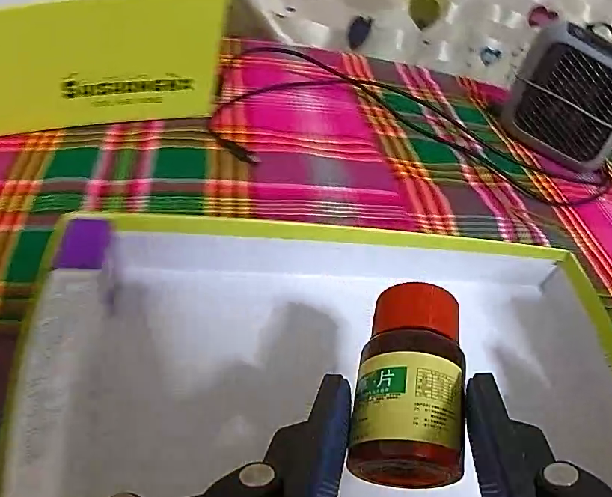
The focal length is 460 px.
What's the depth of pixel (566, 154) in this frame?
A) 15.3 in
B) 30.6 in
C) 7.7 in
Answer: A) 15.3 in
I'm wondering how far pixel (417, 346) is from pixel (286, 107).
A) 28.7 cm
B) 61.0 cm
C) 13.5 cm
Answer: A) 28.7 cm
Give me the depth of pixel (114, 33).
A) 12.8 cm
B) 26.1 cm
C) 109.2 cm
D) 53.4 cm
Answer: B) 26.1 cm
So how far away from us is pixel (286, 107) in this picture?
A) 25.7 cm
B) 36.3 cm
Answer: B) 36.3 cm
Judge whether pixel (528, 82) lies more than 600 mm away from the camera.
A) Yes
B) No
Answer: B) No
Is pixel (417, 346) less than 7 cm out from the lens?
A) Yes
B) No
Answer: B) No
